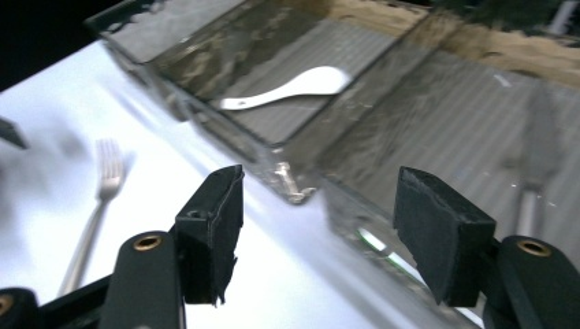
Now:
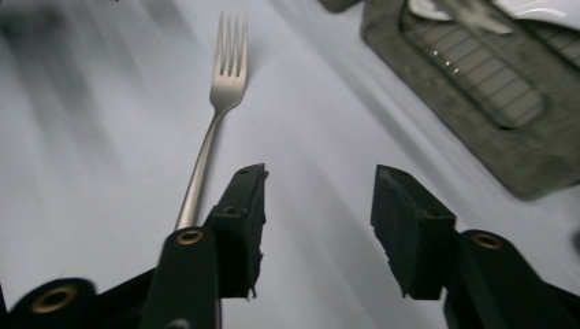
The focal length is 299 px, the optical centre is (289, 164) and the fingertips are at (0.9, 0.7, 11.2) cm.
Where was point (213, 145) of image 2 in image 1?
[97, 227]
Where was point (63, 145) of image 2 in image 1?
out of view
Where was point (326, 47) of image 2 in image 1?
[175, 144]
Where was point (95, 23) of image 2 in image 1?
[20, 164]
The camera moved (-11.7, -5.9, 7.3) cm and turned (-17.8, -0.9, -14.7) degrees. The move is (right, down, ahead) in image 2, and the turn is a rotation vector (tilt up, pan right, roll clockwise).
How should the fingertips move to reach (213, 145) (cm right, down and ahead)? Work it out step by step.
Match in image 1: (97, 227)
Lens distortion: small
With the camera's turn undone = (97, 227) rotated by (17.8, 0.9, 14.7) degrees = (104, 84)
Parallax in x = 104 - 213 = -109 px
Pixels from centre = 104 - 289 = -185 px
Depth = (focal length × move right - pixels from centre × move ahead) / parallax = (299 × (-11.7) - (-185) × 7.3) / (-109) = (-3498.3 - (-1350.5)) / (-109) = -2147.8 / (-109) = 19.7 cm
Right of the camera = (x - centre x) × depth / focal length = (213 - 289) × 19.7 / 299 = -5.0 cm
Down from the camera = (y - centre y) × depth / focal length = (145 - 164) × 19.7 / 299 = -1.3 cm
From the fingertips = (right, down, depth) - fingertips = (-5.0, -1.3, 19.7) - (0.9, 0.7, 11.2) = (-5.9, -2.0, 8.5) cm
Would closing now pinch that exact spot? no
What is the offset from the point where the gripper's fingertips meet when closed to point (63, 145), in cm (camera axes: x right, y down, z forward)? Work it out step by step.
Match in image 1: out of view, so can't triangulate
Depth ≈ 20.1 cm
Right of the camera ≈ -15.4 cm
Down from the camera ≈ -1.3 cm
From the fingertips = (right, down, depth) - fingertips = (-15.4, -1.3, 20.1) - (0.9, 0.7, 11.2) = (-16.3, -2.0, 8.9) cm
Would closing now pinch that exact spot? no
